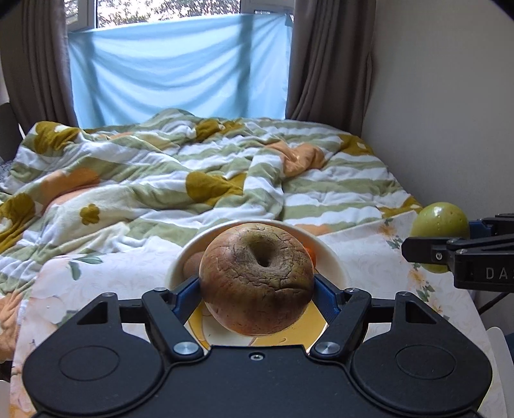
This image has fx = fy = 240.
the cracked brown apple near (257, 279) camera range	10.6 cm
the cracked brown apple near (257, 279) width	5.8 cm
